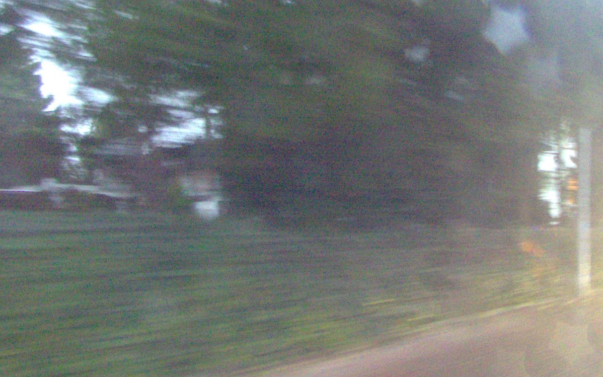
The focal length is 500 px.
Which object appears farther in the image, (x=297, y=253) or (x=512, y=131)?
(x=512, y=131)

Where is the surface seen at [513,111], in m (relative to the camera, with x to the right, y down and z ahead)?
(2.51, -0.87, 5.83)

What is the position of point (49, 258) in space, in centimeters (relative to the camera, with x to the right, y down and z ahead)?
(-165, 45, 334)

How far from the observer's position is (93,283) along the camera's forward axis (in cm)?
350

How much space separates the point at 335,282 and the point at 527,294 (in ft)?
13.2

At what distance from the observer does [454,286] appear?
6.30 m

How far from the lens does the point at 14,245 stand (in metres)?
3.25

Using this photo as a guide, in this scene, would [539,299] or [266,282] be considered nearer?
[266,282]

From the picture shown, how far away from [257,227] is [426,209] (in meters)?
2.24

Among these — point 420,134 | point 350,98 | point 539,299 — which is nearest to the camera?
point 350,98

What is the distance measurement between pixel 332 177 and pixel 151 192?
3192 mm

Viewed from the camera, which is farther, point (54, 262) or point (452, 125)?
point (452, 125)

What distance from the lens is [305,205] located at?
473 cm

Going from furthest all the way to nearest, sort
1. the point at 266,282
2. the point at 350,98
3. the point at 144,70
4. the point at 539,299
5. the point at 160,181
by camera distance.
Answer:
the point at 539,299, the point at 160,181, the point at 266,282, the point at 350,98, the point at 144,70

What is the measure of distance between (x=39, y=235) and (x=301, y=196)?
2.26 meters

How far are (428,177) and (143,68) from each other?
11.5 ft

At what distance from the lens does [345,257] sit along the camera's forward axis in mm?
5018

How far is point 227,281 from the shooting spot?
4.12 m

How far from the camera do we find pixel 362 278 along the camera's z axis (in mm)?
5209

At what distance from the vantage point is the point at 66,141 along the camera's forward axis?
9.75 m

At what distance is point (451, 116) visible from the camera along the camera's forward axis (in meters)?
5.42

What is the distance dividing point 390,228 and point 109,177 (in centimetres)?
611

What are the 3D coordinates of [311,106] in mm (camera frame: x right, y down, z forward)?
(88, -649, 4187)
